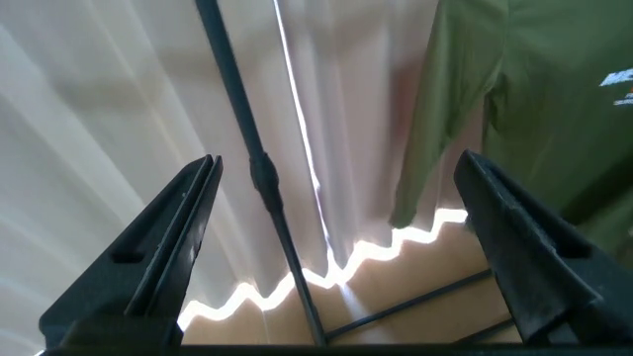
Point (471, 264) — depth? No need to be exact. 1089 millimetres
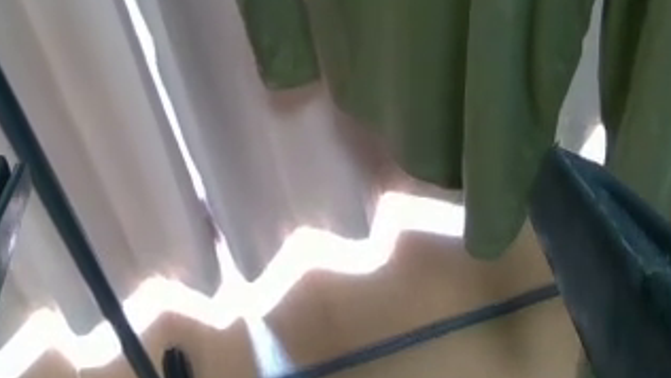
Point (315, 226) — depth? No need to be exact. 1114 millimetres
